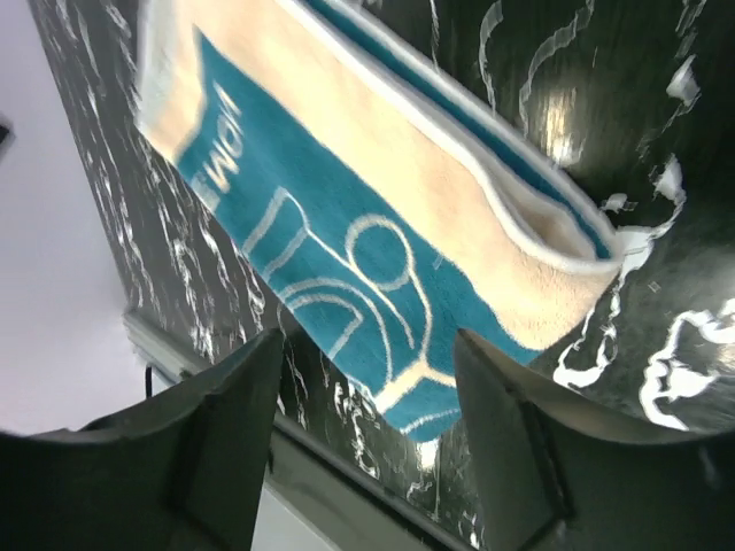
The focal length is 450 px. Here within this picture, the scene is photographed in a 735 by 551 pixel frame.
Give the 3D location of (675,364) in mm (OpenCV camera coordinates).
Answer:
(129, 36, 189)

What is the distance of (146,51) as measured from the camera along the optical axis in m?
0.35

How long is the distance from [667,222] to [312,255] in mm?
195

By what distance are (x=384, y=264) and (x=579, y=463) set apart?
197mm

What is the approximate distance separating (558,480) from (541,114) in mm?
162

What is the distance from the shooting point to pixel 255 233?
322 millimetres

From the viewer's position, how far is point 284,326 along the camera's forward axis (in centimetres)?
40.2

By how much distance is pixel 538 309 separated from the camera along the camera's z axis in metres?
0.19

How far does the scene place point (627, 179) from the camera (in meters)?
0.17

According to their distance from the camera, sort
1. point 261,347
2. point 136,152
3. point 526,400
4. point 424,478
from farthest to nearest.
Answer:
point 136,152, point 424,478, point 261,347, point 526,400

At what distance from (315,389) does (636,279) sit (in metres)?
0.29

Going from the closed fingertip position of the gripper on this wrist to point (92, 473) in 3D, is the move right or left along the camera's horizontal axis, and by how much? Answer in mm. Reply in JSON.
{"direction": "left", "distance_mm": 29}

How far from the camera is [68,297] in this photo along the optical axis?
693mm

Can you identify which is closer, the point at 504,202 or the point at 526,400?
the point at 526,400

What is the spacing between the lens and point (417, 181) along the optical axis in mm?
217

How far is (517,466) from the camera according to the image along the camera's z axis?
88 mm

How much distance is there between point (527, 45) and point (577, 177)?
57 mm

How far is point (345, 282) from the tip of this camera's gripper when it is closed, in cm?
13.5

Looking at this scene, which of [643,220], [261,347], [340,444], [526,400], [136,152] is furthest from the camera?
[136,152]

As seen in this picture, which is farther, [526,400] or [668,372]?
[668,372]

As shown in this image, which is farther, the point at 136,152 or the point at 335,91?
the point at 136,152

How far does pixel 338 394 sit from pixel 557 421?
322 mm

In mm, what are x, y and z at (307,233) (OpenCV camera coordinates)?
(-42, -30, 289)

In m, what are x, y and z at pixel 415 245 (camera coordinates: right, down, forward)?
(0.022, -0.018, 0.234)

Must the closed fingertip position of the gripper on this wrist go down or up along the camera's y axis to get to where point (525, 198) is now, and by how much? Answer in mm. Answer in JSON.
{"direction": "up", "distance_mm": 54}

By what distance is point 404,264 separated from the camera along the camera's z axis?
24.4 cm

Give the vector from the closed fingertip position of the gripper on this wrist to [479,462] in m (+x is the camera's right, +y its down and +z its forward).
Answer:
(0.030, 0.029, -0.031)
